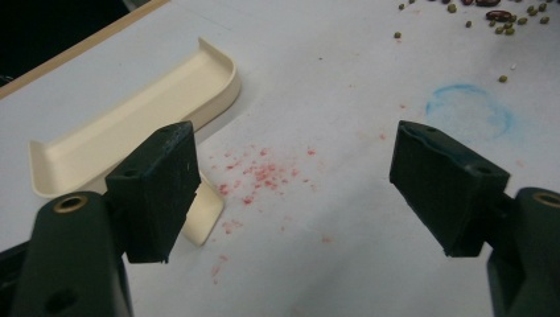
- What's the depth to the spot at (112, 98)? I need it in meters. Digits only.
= 0.278
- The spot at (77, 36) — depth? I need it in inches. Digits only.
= 55.8
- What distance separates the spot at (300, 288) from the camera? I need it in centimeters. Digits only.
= 13.9
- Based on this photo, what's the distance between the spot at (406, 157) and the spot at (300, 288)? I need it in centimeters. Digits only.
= 8.3
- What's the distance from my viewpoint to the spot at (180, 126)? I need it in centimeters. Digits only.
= 10.1
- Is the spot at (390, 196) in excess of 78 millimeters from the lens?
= Yes.
